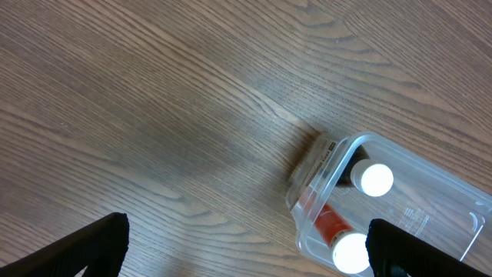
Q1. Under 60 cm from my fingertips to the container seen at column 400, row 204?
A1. Yep.

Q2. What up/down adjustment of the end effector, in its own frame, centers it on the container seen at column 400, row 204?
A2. 16.5 cm down.

